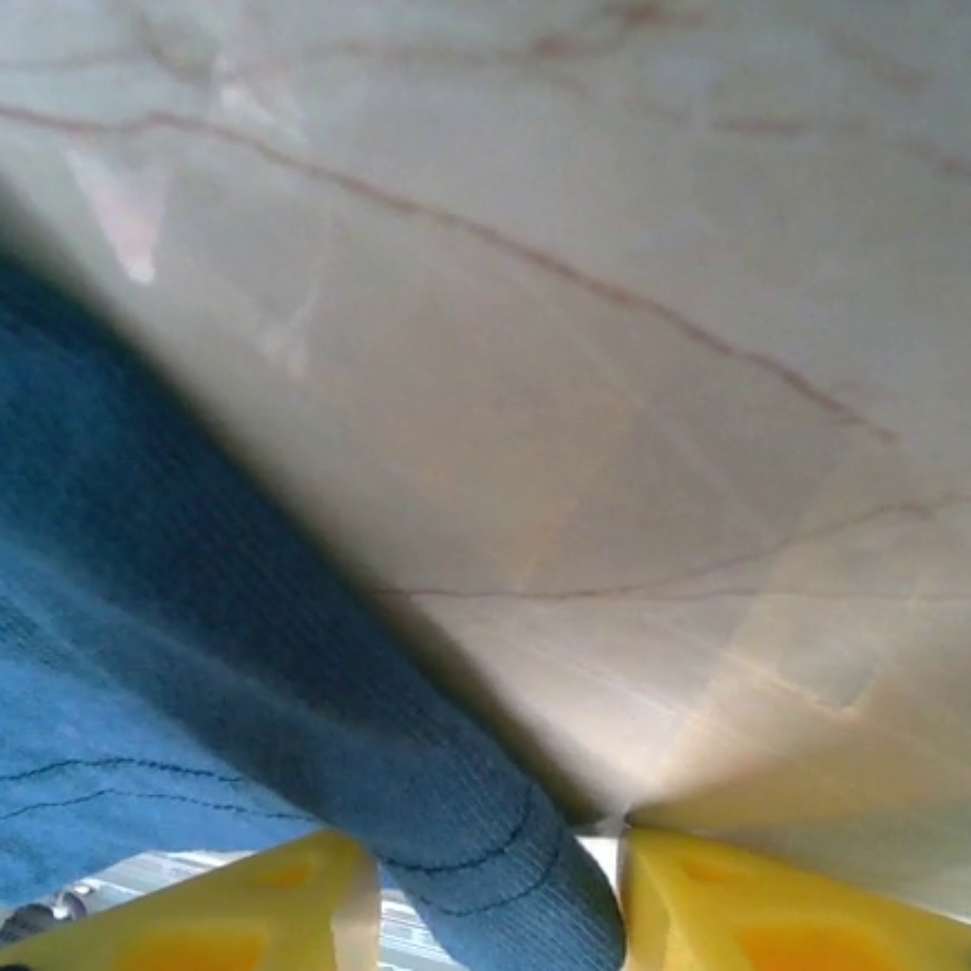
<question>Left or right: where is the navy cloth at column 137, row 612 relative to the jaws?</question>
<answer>Left, judging by the image.</answer>
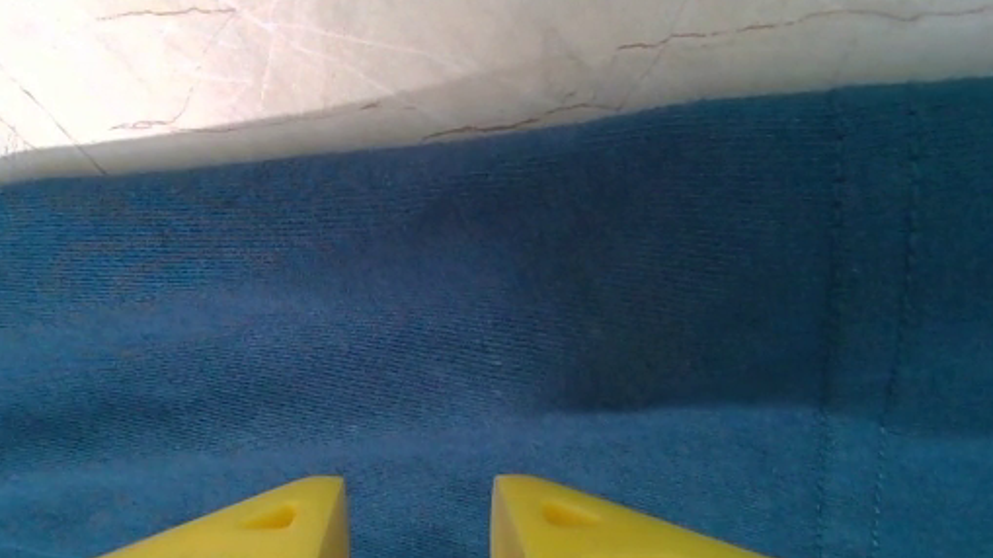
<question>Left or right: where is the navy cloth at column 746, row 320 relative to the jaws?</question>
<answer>Right, judging by the image.</answer>
